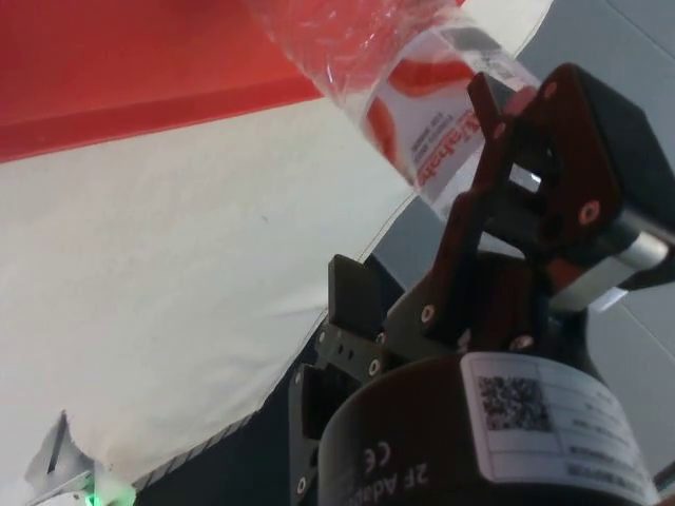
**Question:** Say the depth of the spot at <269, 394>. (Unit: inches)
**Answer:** That's 44.8 in.

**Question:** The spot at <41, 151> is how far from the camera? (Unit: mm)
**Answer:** Around 299 mm.

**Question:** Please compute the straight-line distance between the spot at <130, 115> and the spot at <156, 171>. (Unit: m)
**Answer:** 0.070 m or so.

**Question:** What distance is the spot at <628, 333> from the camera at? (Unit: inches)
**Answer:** The depth is 51.6 in.

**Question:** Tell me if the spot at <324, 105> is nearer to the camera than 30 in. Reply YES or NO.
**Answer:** YES

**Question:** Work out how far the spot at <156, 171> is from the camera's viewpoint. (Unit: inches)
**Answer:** I'd say 15.8 in.

